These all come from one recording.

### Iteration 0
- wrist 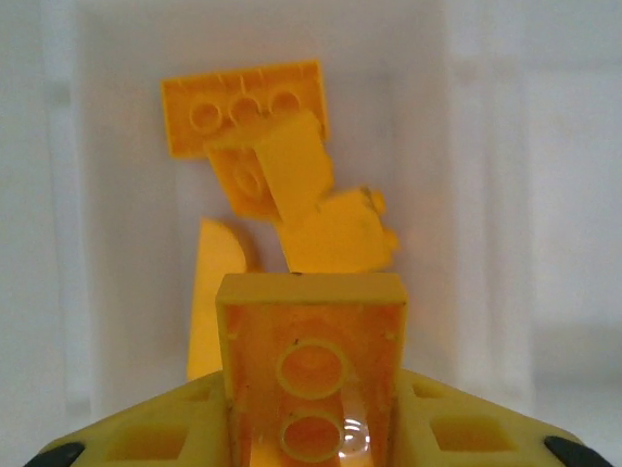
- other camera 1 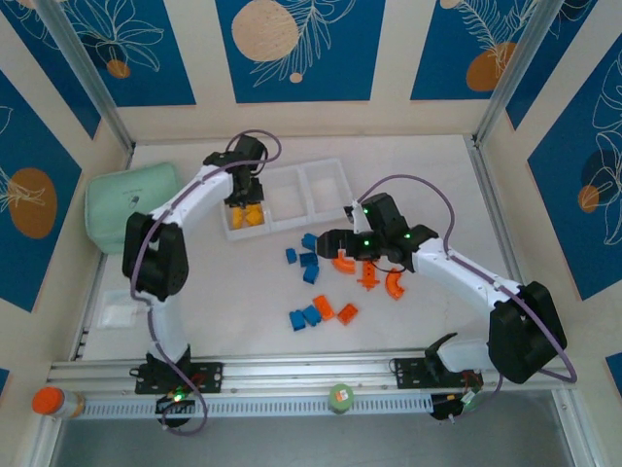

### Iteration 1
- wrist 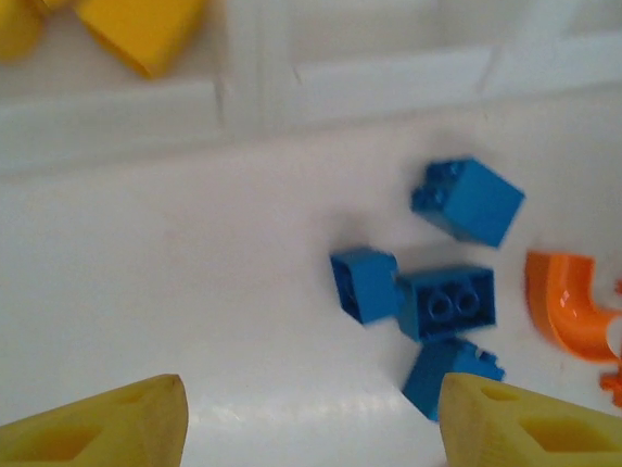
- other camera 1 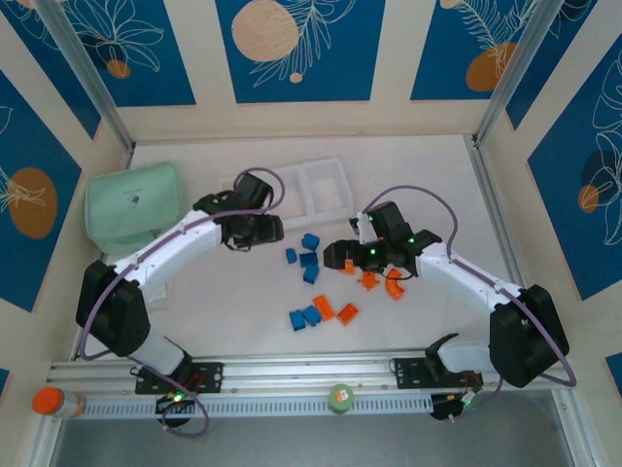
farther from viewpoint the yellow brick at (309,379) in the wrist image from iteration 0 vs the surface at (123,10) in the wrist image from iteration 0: the surface at (123,10) in the wrist image from iteration 0
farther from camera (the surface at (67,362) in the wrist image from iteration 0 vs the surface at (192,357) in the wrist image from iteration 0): the surface at (192,357) in the wrist image from iteration 0
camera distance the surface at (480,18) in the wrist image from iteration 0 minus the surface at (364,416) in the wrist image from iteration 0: 4 cm
